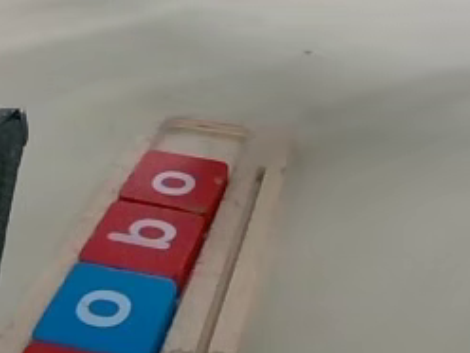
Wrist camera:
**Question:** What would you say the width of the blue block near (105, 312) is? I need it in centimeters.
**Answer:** 3.6 centimeters.

